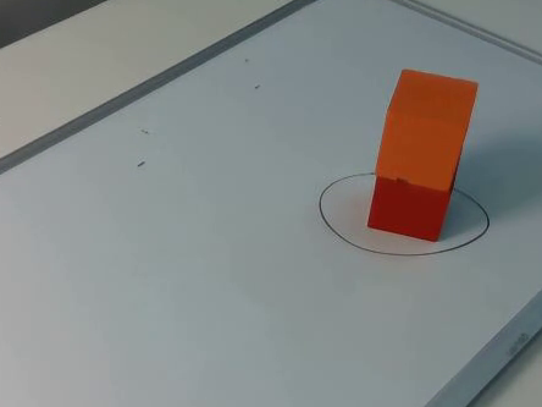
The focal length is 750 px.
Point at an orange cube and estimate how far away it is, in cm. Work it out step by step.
Location: (427, 126)
Edges: (399, 234), (439, 75)
Size in the image = √((439 − 399)² + (234 − 75)²) = 164 px
Physical size ≈ 11.0 cm
Depth = focal length × physical size / size in the image = 750 × 11.0 / 164 = 50.3 cm
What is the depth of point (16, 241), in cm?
54.5
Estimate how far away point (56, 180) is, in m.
0.589
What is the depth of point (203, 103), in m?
0.649
